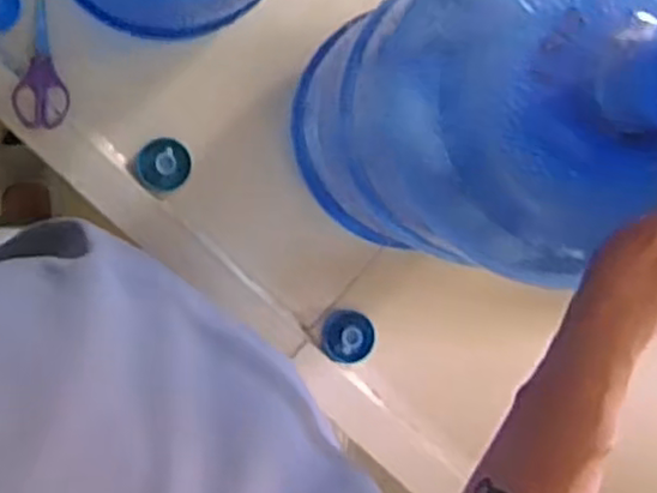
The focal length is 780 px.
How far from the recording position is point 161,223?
78.3cm

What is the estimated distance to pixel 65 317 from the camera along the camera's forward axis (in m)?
0.356

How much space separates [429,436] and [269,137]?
0.369m

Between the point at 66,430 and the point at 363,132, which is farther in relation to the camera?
the point at 363,132

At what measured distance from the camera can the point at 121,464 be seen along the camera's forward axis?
26.6cm

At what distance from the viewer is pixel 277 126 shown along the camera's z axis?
2.809 ft

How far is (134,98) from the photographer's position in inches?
30.95

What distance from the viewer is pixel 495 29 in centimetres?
47.8

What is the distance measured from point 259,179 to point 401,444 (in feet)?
1.052

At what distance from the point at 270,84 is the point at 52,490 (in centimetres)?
66.1

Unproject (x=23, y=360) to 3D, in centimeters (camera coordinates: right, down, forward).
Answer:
(-11.8, 4.3, 29.1)

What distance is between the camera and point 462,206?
1.800ft

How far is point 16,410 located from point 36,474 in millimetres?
30

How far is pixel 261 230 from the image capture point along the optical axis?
85.9 centimetres

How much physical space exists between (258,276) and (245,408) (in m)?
0.447

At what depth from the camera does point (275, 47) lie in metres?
0.834

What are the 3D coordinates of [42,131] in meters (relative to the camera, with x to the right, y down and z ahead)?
(-0.291, -0.117, 0.751)

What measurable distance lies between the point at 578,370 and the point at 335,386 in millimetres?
408

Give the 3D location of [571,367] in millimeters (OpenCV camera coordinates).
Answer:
(138, 68, 486)
